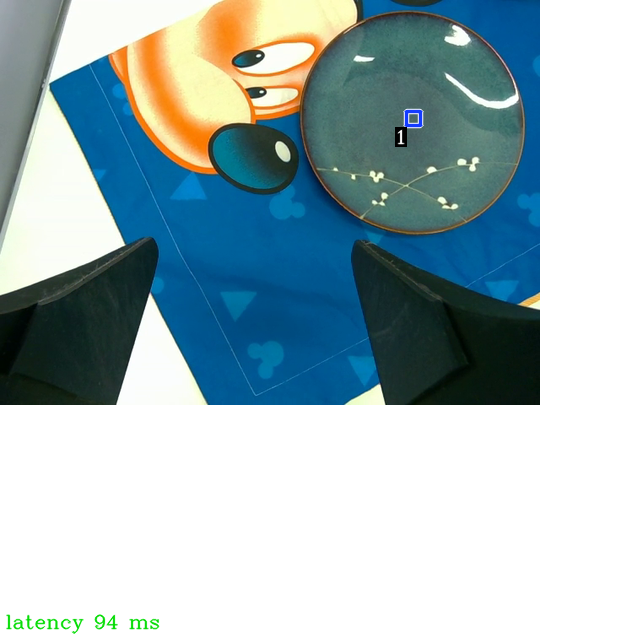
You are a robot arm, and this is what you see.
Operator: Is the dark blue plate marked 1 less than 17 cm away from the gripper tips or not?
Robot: no
